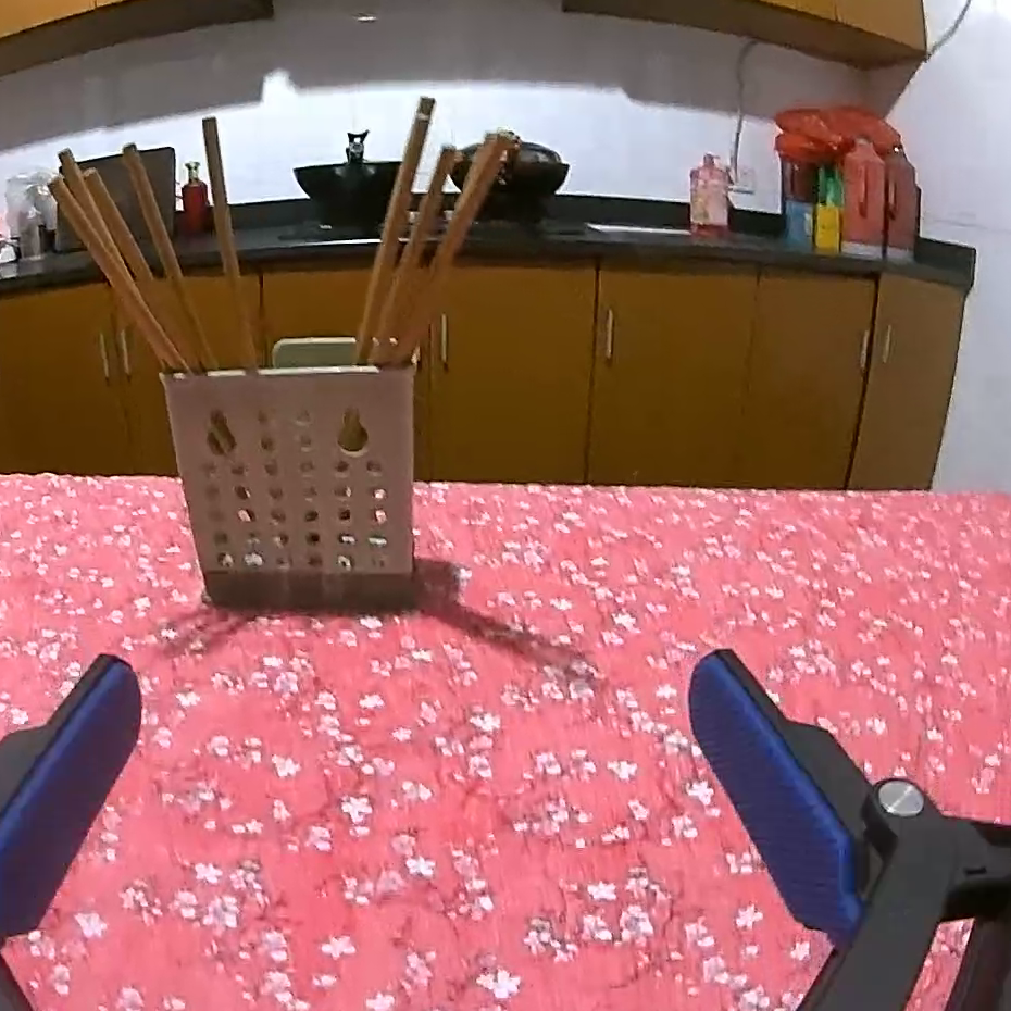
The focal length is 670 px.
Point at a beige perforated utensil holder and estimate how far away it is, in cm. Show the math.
Pixel: (296, 466)
Opposite edges: (185, 494), (412, 485)
Span in the image = √((412 − 185)² + (494 − 485)²) = 227 px
Real span ≈ 12.7 cm
Distance from the camera = focal length × real span ÷ span in the image = 670 × 12.7 ÷ 227 = 37.5 cm
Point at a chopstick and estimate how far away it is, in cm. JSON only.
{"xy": [392, 231], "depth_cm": 29.0}
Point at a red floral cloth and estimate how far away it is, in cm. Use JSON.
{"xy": [422, 893], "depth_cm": 21.0}
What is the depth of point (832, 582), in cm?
38.9
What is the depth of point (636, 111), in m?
1.76
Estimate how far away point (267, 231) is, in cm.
168.9
